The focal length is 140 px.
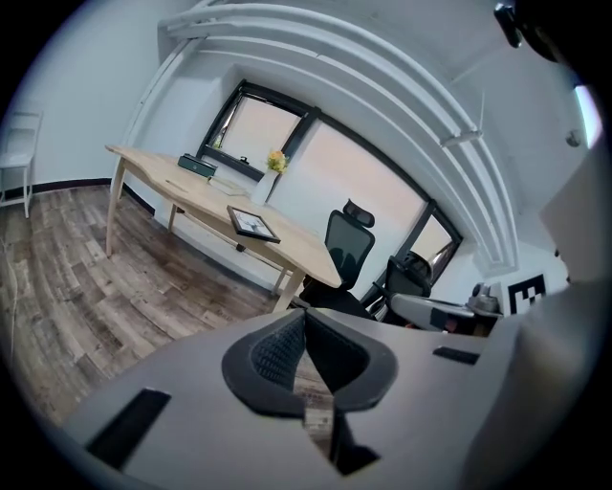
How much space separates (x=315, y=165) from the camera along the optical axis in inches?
52.55

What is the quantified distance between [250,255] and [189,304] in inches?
33.34

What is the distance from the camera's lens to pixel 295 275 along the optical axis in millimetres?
553

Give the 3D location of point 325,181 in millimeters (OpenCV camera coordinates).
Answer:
(207, -614, 1381)

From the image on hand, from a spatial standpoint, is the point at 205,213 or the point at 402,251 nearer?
the point at 205,213

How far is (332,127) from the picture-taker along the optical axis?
1.224 meters

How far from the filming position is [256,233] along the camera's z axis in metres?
0.424

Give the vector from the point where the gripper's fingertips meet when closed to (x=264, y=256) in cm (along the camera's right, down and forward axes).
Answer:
(-15.8, -0.2, 40.8)

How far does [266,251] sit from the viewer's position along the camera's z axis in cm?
50.0

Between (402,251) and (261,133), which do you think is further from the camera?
(402,251)

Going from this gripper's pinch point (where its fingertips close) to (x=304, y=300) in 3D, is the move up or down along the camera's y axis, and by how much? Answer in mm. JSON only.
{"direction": "down", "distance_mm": 319}

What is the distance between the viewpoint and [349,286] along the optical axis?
1177 millimetres

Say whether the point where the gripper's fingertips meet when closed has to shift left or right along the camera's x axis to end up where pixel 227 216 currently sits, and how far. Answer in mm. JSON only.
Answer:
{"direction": "left", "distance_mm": 265}

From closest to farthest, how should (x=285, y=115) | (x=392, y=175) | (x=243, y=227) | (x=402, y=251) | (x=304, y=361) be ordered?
(x=243, y=227) < (x=304, y=361) < (x=285, y=115) < (x=392, y=175) < (x=402, y=251)

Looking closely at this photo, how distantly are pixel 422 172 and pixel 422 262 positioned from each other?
3.240 feet

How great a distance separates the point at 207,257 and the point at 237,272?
332mm

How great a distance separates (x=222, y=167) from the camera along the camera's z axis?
128.9 cm

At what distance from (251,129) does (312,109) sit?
0.654 m

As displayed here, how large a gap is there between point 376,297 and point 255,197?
3.669ft

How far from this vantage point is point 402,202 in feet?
4.729

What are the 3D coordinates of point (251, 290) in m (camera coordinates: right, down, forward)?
(-0.486, 0.443, 1.239)

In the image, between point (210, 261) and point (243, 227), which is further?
point (210, 261)

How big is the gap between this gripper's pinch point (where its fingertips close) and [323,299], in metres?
0.815

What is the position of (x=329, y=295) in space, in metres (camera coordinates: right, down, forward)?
(0.166, 0.362, 0.942)

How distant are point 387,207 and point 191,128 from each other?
2138mm

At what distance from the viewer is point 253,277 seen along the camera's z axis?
1.316 m

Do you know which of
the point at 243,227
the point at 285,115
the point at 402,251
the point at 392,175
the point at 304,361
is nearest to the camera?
the point at 243,227
